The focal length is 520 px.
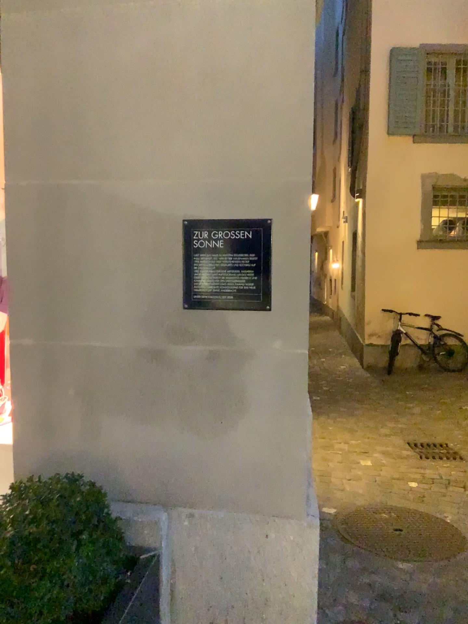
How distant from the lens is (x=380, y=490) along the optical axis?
3465mm

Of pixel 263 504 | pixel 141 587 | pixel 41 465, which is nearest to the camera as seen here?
pixel 141 587

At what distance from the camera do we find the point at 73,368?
1718 millimetres

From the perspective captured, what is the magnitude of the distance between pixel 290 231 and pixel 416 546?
202cm

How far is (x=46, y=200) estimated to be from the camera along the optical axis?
1.69 m

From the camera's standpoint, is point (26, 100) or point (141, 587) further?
point (26, 100)

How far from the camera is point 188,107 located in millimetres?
1584

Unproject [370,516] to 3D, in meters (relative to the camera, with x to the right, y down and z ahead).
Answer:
(0.81, 1.24, 3.03)

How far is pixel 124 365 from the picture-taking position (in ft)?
5.53

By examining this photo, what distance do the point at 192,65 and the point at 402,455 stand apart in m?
3.56

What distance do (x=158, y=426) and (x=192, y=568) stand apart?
1.54ft

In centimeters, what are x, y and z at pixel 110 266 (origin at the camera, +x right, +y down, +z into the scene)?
(-40, -13, 167)

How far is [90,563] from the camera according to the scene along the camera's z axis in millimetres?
1324

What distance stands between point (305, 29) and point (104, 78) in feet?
2.06

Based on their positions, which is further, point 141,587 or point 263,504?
point 263,504

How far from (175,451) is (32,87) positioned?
49.7 inches

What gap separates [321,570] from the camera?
2383 mm

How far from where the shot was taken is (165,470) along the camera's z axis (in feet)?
5.54

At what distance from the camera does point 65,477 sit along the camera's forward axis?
1518 millimetres

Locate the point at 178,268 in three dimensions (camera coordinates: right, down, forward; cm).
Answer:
(-17, -12, 163)

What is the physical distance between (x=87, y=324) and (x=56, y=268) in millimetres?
213

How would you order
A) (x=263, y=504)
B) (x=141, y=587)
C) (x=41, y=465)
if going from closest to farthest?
1. (x=141, y=587)
2. (x=263, y=504)
3. (x=41, y=465)
